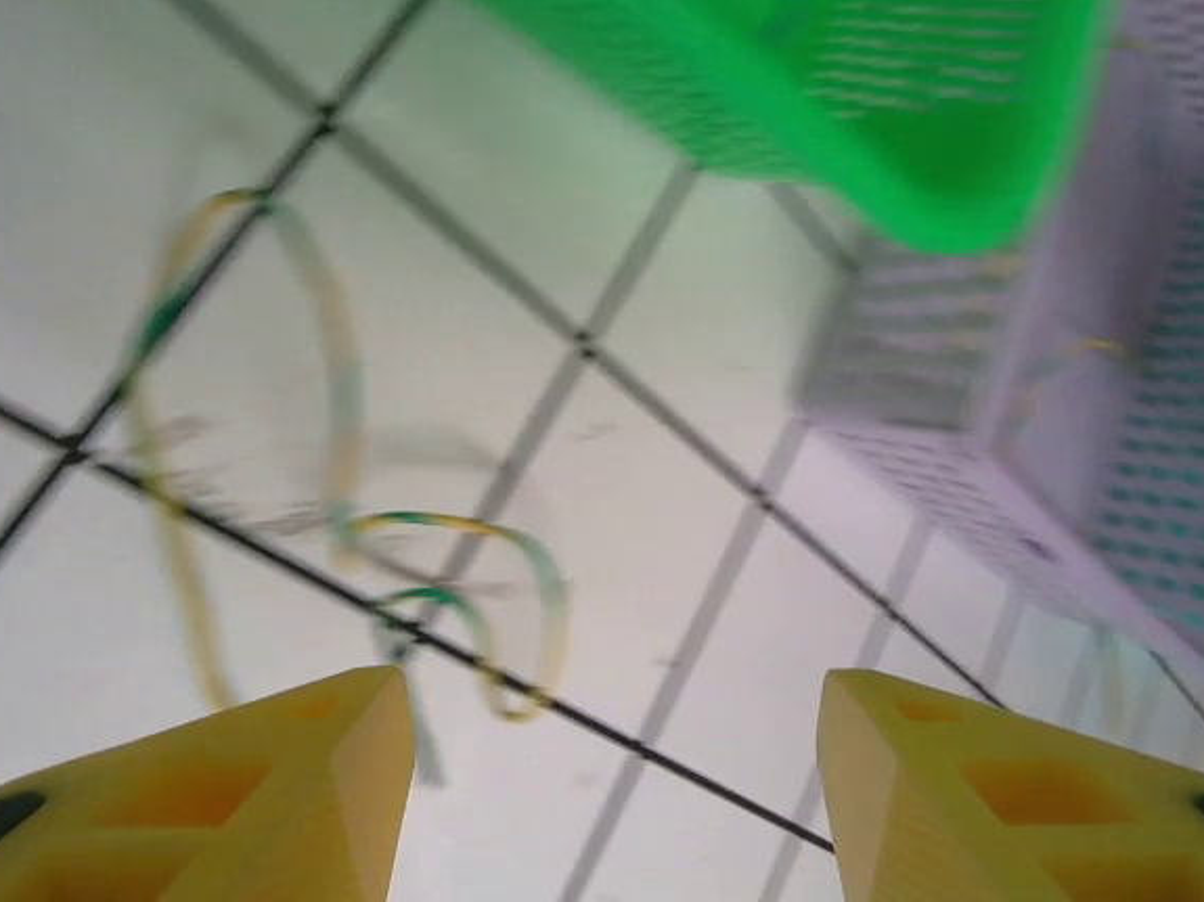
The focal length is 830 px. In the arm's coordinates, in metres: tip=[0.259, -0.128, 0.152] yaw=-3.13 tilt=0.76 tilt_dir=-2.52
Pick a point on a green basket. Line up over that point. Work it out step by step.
Green basket: at (884, 49)
Spot straight below the gripper: (258, 513)
Error right in the picture ≈ 0.193 m
Error up in the picture ≈ 0.144 m
Picture right, in the arm's axes = (cos(yaw), sin(yaw)) = (cos(-3.13), sin(-3.13)) = (-1.000, -0.012)
Picture up, in the arm's axes = (-sin(yaw), cos(yaw)) = (0.012, -1.000)
Move = error right * picture right + error up * picture up = 0.193 * (-1.000, -0.012) + 0.144 * (0.012, -1.000) = (-0.191, -0.146) m
Goal = tip + move = (0.259, -0.128) + (-0.191, -0.146) = (0.068, -0.274) m
Length of the move = sqrt((-0.191)^2 + (-0.146)^2) = 0.240 m
Already lined up (within 0.02 m)? 0.240 >= 0.02, so no
